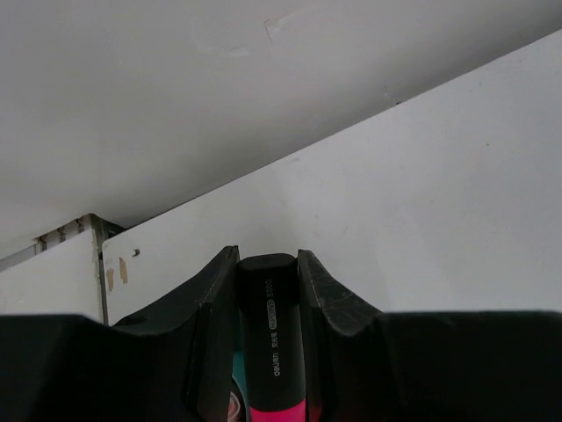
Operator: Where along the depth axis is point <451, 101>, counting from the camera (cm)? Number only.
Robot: 31.2
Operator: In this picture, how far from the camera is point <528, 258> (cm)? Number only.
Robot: 25.3
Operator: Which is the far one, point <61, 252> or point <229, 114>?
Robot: point <61, 252>
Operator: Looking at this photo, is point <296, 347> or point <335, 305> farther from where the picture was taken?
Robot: point <296, 347>
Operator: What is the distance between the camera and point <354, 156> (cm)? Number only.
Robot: 32.7
